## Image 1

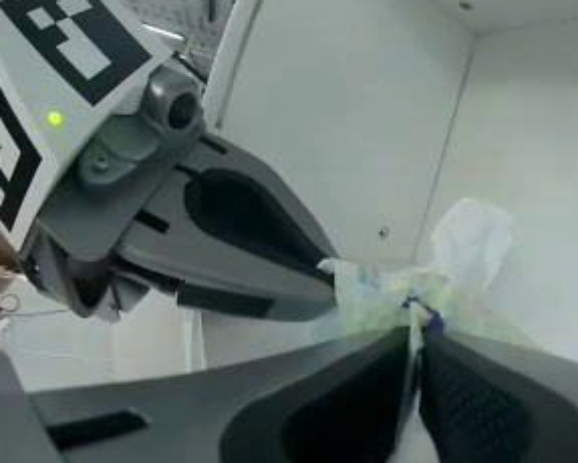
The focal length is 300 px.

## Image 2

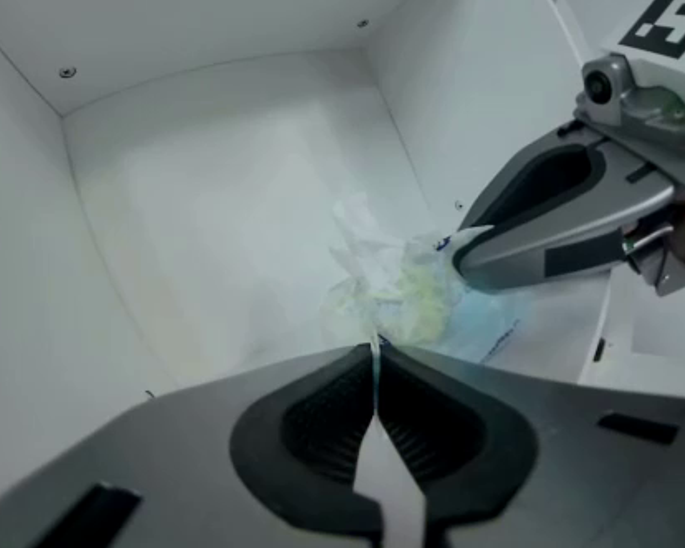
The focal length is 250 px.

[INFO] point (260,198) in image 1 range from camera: 17.7 centimetres
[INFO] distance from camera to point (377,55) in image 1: 26.5 centimetres
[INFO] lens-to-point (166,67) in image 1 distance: 13.5 centimetres
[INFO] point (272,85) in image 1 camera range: 25.6 centimetres
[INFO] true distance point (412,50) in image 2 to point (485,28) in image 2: 10.1 centimetres
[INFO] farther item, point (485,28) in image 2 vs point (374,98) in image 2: point (374,98) in image 2
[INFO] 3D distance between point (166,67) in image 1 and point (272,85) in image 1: 13.8 centimetres
